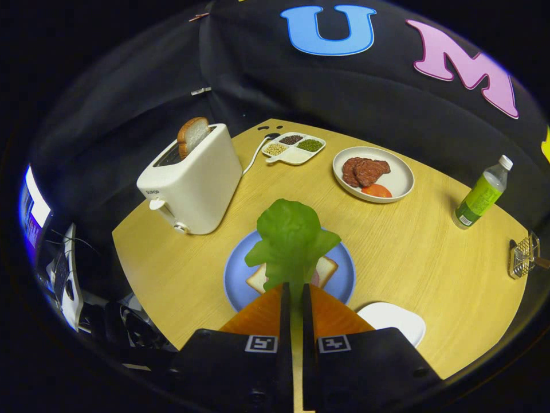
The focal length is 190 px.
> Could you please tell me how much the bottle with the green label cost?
Sorry, I can't tell its price.
> Which one is more in the foreground, the blue plate at (236,275) or point (321,120)?
The blue plate at (236,275).
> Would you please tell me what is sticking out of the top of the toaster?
A slice of bread is sticking out of the top of the toaster.
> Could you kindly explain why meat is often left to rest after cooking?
Resting helps the meat keep its juices when it is cut.
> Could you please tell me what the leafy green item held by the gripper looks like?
A lettuce leaf.
